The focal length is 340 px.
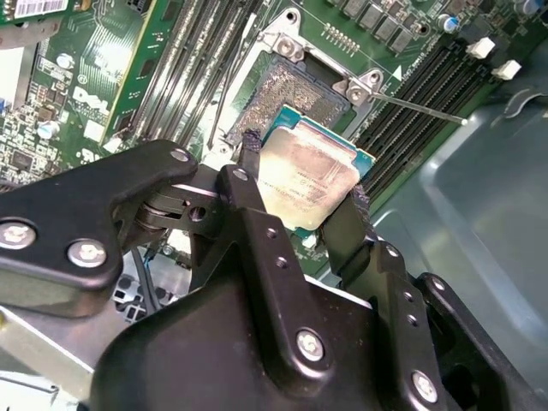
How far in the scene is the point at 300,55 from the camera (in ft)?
0.588

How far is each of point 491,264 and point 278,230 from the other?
0.117m

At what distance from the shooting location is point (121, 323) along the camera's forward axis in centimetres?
6.3

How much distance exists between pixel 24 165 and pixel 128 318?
0.142 metres

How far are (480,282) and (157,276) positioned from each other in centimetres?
24.5

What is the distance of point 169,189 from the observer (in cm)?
9.8

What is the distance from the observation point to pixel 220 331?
0.062 metres

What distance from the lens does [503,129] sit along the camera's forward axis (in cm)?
18.1

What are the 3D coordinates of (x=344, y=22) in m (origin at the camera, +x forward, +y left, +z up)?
(0.173, -0.037, 0.093)

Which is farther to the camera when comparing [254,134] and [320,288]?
[254,134]

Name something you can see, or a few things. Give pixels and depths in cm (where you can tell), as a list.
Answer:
- thin locking lever (419, 110)
- cpu (308, 175): 14.2 cm

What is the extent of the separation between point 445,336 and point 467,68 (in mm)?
148

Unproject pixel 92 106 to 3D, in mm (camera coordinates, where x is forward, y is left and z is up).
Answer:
(198, 106, 57)

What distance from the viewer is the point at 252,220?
3.39 inches

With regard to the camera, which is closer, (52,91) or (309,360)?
(309,360)

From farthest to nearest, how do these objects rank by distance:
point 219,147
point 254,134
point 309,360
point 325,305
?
point 219,147 > point 254,134 > point 325,305 > point 309,360

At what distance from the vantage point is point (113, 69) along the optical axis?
18.6cm

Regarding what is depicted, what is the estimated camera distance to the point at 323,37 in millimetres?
176
